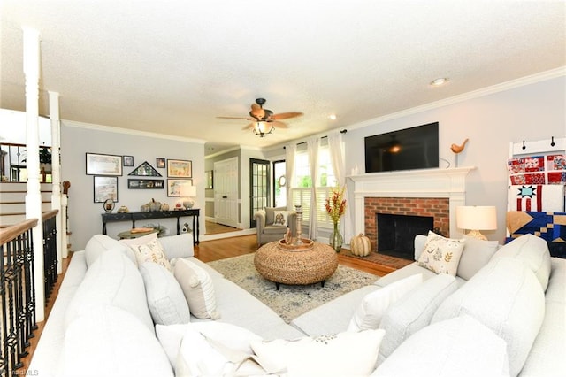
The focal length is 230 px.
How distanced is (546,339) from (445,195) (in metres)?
2.98

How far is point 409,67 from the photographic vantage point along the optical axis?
242 centimetres

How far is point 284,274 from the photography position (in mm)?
2523

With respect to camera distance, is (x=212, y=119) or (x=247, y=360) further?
(x=212, y=119)

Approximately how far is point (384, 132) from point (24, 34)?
4.38 meters

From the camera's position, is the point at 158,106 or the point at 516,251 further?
the point at 158,106

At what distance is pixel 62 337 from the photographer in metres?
0.89

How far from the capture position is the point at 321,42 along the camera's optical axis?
1984mm

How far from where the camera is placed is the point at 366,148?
430 centimetres

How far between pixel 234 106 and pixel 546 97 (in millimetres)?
3700

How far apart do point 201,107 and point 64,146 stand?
2824mm

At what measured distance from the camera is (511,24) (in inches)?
69.9

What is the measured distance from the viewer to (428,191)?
3531 millimetres

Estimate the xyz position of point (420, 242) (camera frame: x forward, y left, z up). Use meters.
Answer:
(2.52, -1.48, -0.58)

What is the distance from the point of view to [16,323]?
4.51ft

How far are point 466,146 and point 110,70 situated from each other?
14.4ft

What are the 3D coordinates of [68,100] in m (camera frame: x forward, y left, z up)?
(3.17, 2.90, 1.19)

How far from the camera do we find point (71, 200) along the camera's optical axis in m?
4.23

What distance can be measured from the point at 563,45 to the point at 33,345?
4.79m

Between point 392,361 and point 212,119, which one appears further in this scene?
point 212,119

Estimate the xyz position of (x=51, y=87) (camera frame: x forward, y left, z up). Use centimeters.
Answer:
(277, 273, 120)

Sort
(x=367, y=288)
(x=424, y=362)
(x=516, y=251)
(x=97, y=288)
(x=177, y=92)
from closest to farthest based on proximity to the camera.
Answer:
(x=424, y=362), (x=97, y=288), (x=516, y=251), (x=367, y=288), (x=177, y=92)

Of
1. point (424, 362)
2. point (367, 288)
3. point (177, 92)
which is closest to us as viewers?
point (424, 362)
